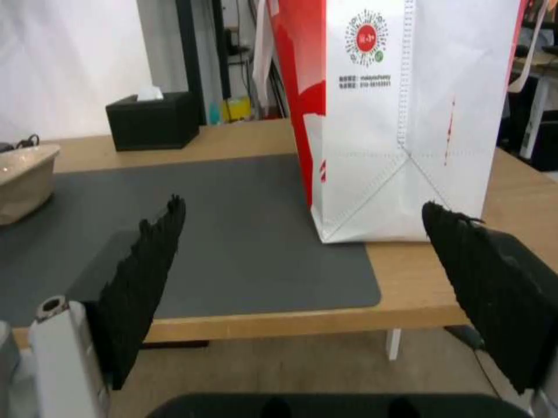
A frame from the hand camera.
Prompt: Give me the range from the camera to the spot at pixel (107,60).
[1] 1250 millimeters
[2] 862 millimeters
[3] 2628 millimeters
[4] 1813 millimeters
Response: 2

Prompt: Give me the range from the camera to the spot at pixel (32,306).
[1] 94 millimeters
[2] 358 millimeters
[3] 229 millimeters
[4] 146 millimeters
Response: 2

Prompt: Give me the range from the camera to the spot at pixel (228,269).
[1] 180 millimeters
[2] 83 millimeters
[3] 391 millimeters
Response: 3

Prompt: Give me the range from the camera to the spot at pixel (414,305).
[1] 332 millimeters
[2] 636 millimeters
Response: 1

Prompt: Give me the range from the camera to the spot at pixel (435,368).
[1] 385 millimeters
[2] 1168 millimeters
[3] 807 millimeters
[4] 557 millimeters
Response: 2

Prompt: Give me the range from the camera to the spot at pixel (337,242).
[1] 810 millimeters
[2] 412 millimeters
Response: 2

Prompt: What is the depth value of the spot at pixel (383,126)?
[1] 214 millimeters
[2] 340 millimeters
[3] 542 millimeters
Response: 2

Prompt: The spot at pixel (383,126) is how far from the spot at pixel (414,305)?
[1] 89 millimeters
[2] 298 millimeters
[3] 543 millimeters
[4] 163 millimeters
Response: 4

